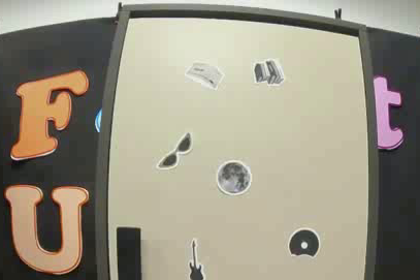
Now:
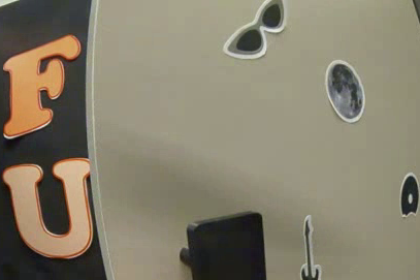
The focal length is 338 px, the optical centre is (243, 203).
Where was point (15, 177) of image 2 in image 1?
[17, 195]
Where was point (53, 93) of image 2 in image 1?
[59, 124]
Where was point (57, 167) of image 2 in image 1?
[56, 192]
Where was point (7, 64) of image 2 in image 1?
[20, 89]
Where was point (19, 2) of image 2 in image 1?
[36, 29]
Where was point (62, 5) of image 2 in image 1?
[75, 39]
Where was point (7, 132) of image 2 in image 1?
[14, 154]
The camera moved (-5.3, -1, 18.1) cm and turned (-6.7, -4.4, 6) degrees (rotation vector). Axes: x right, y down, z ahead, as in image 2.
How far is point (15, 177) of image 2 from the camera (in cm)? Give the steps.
Match in image 1: (17, 195)
Lens distortion: too large to triangulate
Estimated depth ≈ 71.5 cm
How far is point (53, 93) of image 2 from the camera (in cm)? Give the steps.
Match in image 1: (59, 124)
Lens distortion: too large to triangulate
Estimated depth ≈ 69.6 cm
